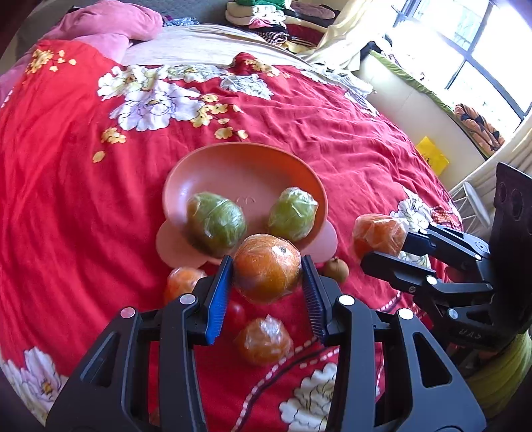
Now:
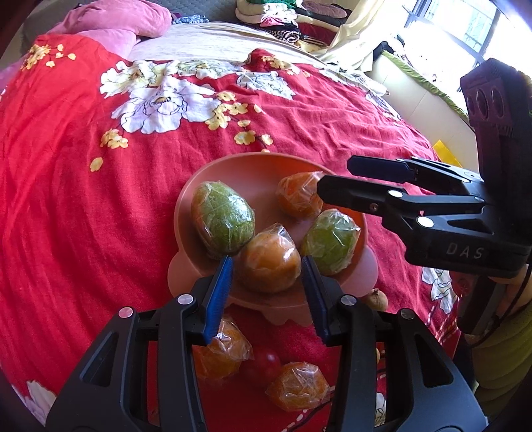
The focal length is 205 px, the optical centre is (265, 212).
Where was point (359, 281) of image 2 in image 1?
[319, 248]
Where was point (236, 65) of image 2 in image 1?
[221, 68]
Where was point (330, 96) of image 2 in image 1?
[307, 95]
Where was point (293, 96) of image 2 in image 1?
[271, 96]
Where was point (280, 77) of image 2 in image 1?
[261, 79]
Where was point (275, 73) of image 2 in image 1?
[256, 76]
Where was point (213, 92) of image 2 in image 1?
[198, 94]
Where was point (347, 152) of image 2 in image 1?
[315, 144]
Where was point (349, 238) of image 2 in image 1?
[306, 209]
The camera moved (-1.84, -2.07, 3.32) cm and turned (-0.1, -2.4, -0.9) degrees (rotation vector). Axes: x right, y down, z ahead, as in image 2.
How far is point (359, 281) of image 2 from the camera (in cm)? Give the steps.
Match in image 1: (319, 248)
Lens distortion: too large to triangulate
Estimated depth ~ 13.9 cm
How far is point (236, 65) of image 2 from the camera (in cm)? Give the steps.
Match in image 1: (221, 68)
Lens distortion: too large to triangulate
Estimated depth ~ 38.0 cm
